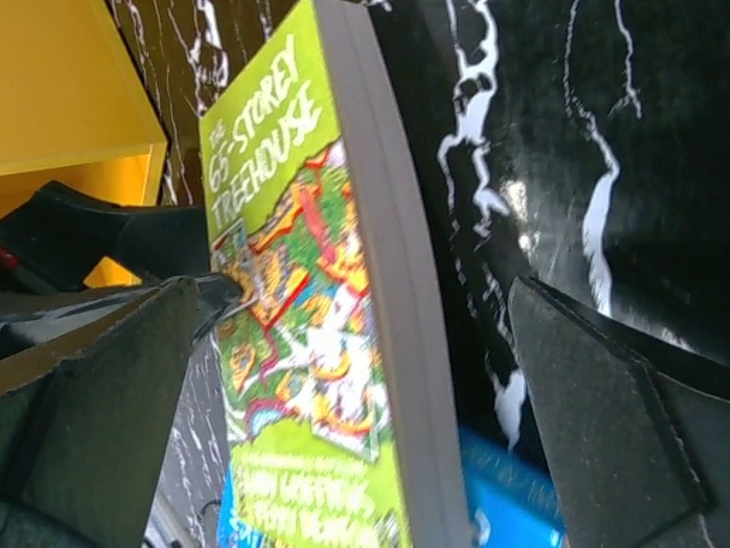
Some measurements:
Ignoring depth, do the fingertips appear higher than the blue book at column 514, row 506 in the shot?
yes
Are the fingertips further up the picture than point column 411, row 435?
yes
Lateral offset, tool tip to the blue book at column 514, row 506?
4.8 cm right
